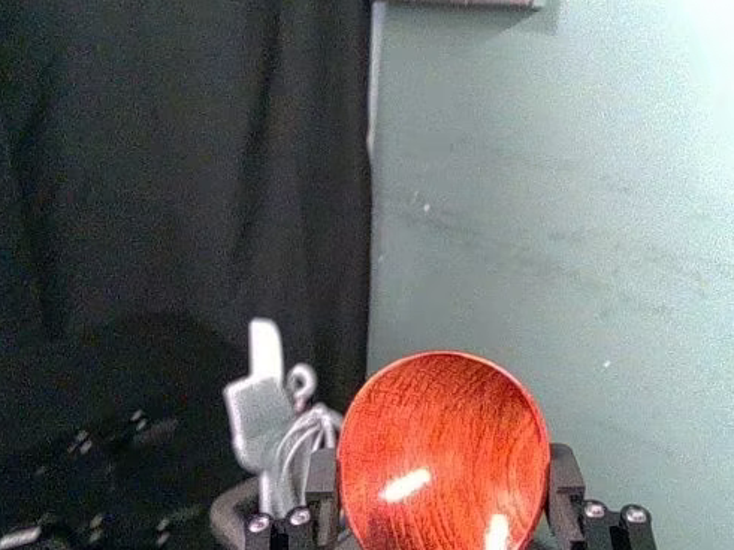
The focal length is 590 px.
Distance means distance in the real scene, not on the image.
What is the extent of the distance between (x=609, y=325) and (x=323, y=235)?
46.3 cm

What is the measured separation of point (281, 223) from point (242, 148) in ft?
0.452

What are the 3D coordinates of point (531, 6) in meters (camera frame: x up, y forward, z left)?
(0.324, 0.684, -0.198)

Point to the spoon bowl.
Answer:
[446, 467]

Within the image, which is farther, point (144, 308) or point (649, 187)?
point (144, 308)

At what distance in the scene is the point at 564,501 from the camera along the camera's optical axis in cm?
14.2

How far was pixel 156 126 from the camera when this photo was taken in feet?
2.591

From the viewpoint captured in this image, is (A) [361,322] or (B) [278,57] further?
(A) [361,322]

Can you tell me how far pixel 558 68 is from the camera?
0.706 m

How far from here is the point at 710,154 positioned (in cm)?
61.5

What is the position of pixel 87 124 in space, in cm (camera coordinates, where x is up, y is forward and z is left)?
(18.7, 74.1, 34.6)

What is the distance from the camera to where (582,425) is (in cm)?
81.6

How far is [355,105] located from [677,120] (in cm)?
45.9

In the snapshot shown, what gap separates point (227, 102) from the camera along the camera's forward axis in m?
0.827

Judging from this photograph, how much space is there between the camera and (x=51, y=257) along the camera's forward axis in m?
0.779

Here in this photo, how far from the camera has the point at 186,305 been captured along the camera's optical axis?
3.058ft

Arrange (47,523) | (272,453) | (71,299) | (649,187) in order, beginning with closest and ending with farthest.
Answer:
(272,453) < (47,523) < (649,187) < (71,299)

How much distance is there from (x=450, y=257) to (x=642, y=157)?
32.2 cm
